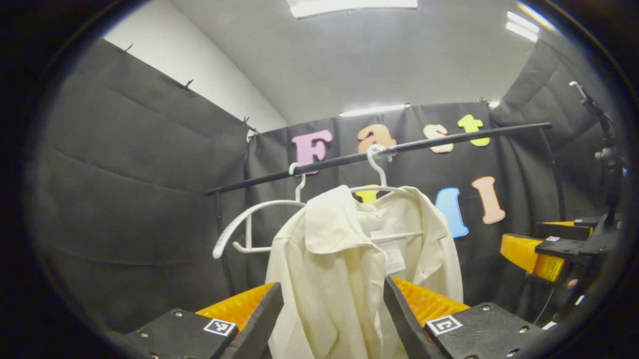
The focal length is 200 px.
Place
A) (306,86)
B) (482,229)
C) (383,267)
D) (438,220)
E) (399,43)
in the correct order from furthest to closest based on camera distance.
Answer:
(306,86)
(399,43)
(482,229)
(438,220)
(383,267)

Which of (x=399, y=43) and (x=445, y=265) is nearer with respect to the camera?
(x=445, y=265)

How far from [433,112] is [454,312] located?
1310 mm

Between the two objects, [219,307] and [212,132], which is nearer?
[219,307]

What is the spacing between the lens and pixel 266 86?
2230 millimetres

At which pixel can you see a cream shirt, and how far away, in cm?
[338,280], 26.2 cm

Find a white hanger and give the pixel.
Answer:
[381,173]

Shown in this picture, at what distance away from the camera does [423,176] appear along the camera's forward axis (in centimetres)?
94.6

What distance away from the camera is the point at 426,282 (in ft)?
1.067

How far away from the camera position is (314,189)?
46.18 inches

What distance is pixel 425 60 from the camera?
5.290 ft

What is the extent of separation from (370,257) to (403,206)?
0.192m

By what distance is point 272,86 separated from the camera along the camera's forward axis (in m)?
2.239

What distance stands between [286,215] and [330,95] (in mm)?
1954

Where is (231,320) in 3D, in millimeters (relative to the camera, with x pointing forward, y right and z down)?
(78, -53, 91)

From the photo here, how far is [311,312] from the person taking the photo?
0.240 m

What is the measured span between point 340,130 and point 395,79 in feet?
4.781

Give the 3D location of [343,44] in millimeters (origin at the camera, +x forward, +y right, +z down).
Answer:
(1608, 231, -1614)

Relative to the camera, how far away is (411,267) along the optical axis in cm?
34.4
